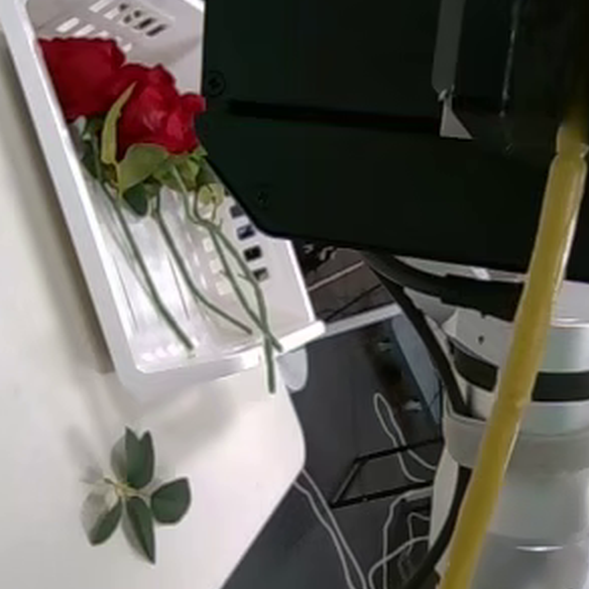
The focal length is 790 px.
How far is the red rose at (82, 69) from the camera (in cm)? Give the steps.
Physical size ~ 6.1 cm
Edges: (82, 39), (82, 115)
Apparent size = 115 - 39 = 76 px
Distance from the camera = focal length * physical size / apparent size = 790 * 6.1 / 76 = 63.4 cm
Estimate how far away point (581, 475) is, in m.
0.316
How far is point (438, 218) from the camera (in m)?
0.129
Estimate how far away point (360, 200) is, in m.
0.131
